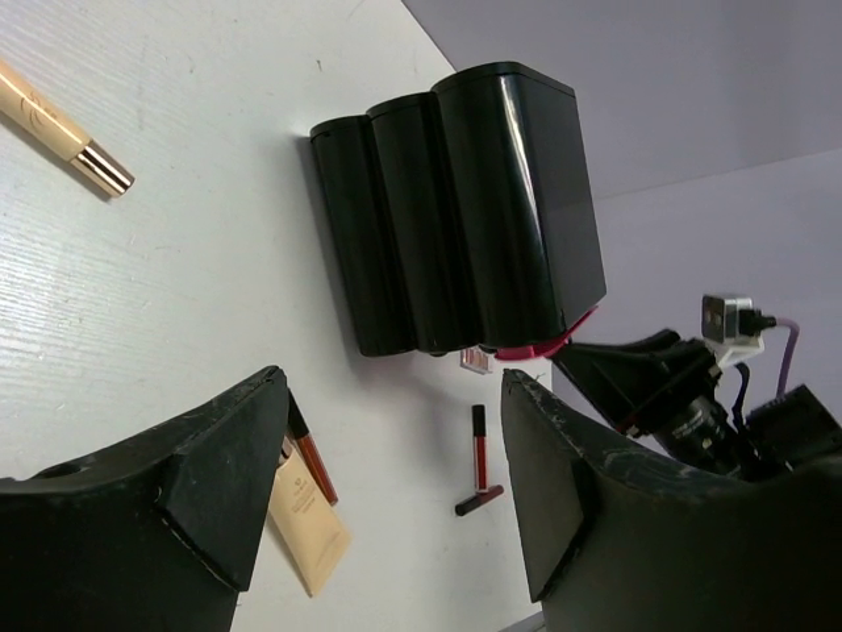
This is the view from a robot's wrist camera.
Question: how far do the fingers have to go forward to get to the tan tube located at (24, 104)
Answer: 15.9 cm

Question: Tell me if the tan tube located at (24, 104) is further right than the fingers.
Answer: No

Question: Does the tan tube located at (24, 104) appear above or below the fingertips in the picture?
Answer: Above

